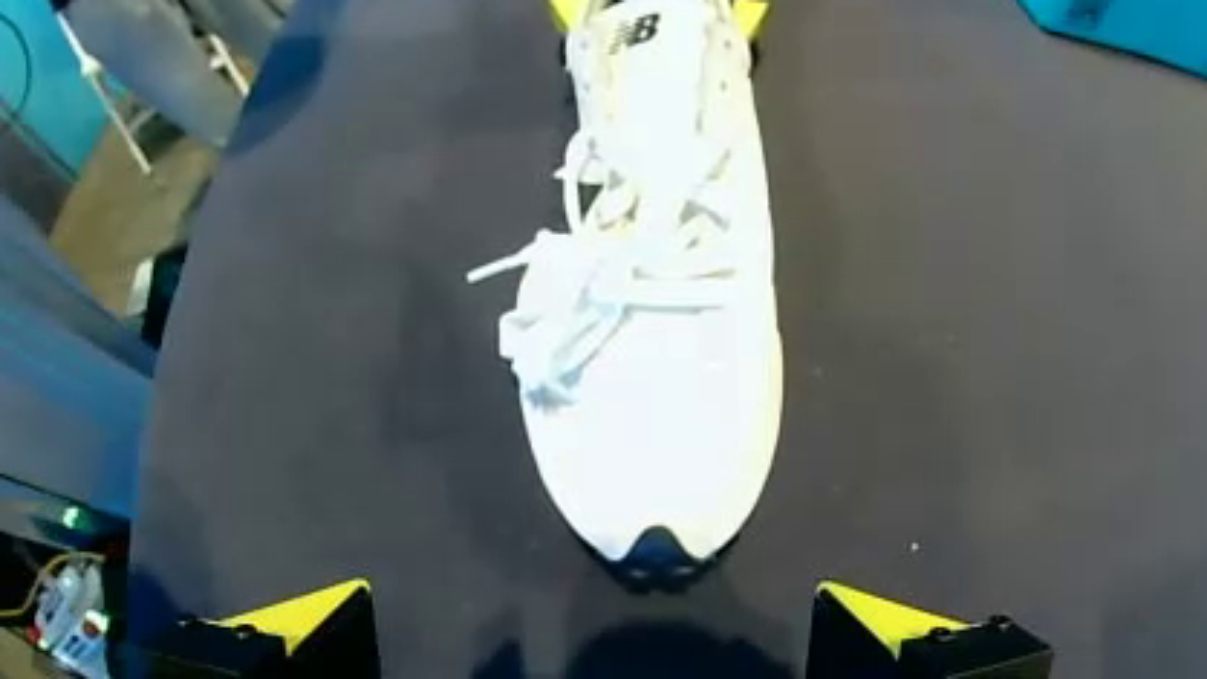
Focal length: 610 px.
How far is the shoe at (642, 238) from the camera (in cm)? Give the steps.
Actual span ~ 8.4 cm
Endpoints: (524, 249), (769, 228)
Span in the image = sqrt((769 - 524)**2 + (249 - 228)**2) = 246 px
Depth = focal length * actual span / span in the image = 610 * 8.4 / 246 = 20.8 cm
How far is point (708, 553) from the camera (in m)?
0.19
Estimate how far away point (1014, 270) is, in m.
0.27
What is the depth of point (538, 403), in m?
0.20
